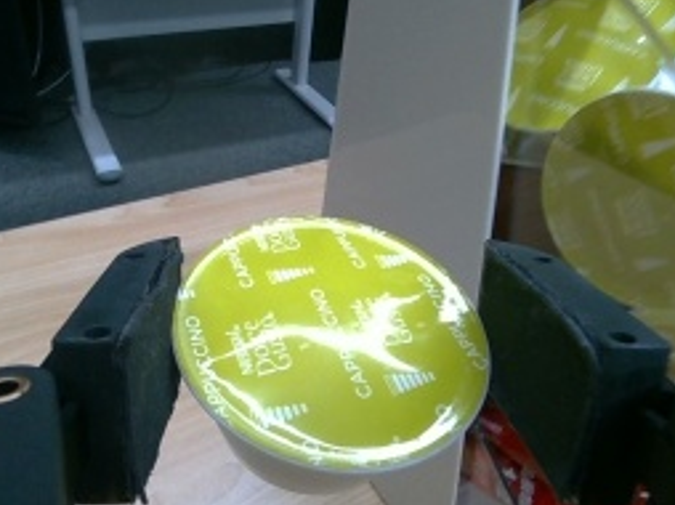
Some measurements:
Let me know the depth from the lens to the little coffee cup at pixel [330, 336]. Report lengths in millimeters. 89 millimeters
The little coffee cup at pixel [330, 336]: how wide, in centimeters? 4.8 centimeters
